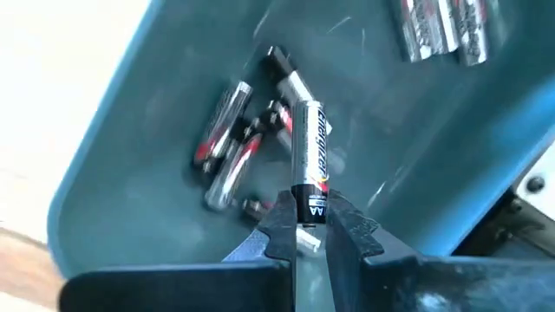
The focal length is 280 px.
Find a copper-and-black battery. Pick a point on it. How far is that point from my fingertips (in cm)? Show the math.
Where the fingertips would meet: pixel (309, 203), depth: about 10.9 cm
Copper-and-black battery: pixel (217, 139), depth: about 14.1 cm
Ahead = object depth - fingertip depth = 14.1 - 10.9 = 3.2 cm
Right of the fingertips: about -4.3 cm
Down from the fingertips: about -2.6 cm
Straight-line distance = sqrt(ahead^2 + right^2 + down^2) = sqrt(3.2^2 + (-4.3)^2 + (-2.6)^2) = 6.0 cm
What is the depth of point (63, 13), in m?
0.132
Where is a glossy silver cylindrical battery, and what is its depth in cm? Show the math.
Position in the image: (309, 151)
Opposite edges: (291, 162), (326, 162)
Size in pixels = 326 - 291 = 35 px
True size: about 1.4 cm
Distance = focal length * true size / size in pixels = 280 * 1.4 / 35 = 11.2 cm
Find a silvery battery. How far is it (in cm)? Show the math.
Position in the image: (471, 17)
Opposite edges: (459, 33), (485, 31)
Size in pixels = sqrt((485 - 459)^2 + (33 - 31)^2) = 26 px
True size: about 1.4 cm
Distance = focal length * true size / size in pixels = 280 * 1.4 / 26 = 15.1 cm
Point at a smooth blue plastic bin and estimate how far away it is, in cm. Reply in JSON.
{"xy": [444, 124], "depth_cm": 16.0}
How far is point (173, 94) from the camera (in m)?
0.142
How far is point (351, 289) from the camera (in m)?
0.064
